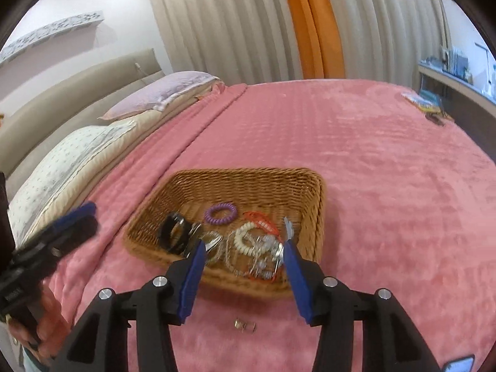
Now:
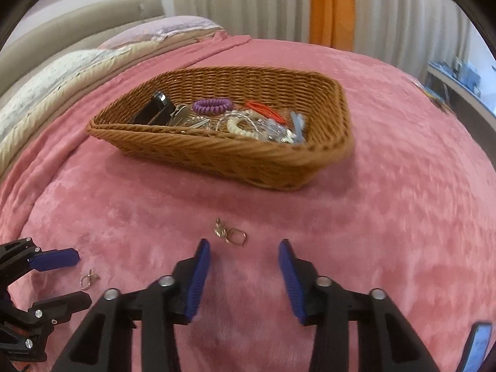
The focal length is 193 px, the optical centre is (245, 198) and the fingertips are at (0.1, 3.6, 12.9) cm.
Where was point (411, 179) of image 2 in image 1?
[390, 256]
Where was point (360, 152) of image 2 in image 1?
[345, 242]
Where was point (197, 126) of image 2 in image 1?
[212, 244]
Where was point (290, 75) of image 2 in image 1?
[281, 176]
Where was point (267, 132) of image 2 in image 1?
[264, 248]
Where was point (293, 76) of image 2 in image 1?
[284, 176]
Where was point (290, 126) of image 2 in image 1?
[285, 229]
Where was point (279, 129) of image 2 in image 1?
[273, 244]
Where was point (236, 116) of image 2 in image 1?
[240, 234]
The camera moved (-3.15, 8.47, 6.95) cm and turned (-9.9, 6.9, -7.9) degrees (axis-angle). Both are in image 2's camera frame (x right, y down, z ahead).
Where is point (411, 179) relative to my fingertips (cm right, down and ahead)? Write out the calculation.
In image 1: (390, 256)
Lens distortion: too large to triangulate
Depth ≈ 15.9 cm
Right of the camera ≈ 18.9 cm
Down from the camera ≈ -2.2 cm
Offset = (right, down, depth) - fingertips = (18.9, -2.2, 15.9) - (0.1, 3.6, 12.9) = (18.8, -5.8, 3.0) cm
Would the fingertips close on that exact spot? no
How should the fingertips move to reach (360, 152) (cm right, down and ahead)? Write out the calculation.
In image 1: (345, 242)
Lens distortion: too large to triangulate
Depth ≈ 18.6 cm
Right of the camera ≈ 12.9 cm
Down from the camera ≈ -5.2 cm
Offset = (right, down, depth) - fingertips = (12.9, -5.2, 18.6) - (0.1, 3.6, 12.9) = (12.8, -8.8, 5.7) cm
Would the fingertips close on that exact spot? no
